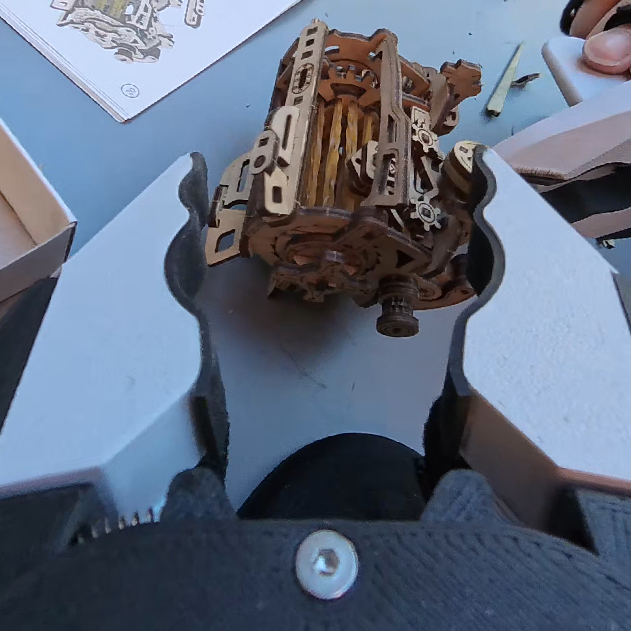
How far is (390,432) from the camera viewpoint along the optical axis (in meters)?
0.20

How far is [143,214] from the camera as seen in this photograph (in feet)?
0.35

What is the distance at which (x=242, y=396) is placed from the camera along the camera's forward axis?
17.6 cm

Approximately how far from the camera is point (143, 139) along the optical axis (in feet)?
0.60

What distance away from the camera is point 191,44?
0.20 metres

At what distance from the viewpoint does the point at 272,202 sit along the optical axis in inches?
4.92

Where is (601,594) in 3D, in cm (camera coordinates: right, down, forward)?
(2.6, 2.4, 5.4)

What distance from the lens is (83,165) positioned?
0.17 meters

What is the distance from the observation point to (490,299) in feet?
0.28

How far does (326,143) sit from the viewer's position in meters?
0.14
